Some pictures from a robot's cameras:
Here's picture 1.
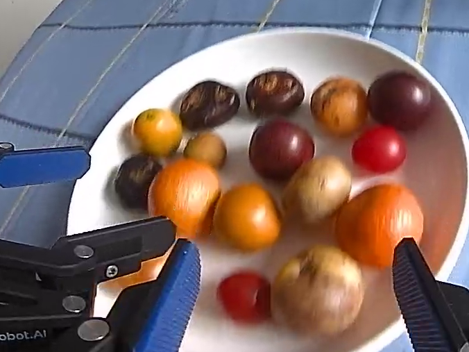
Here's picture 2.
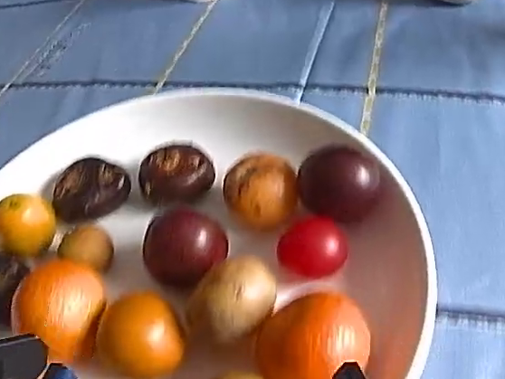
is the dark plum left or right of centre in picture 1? right
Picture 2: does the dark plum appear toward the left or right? right
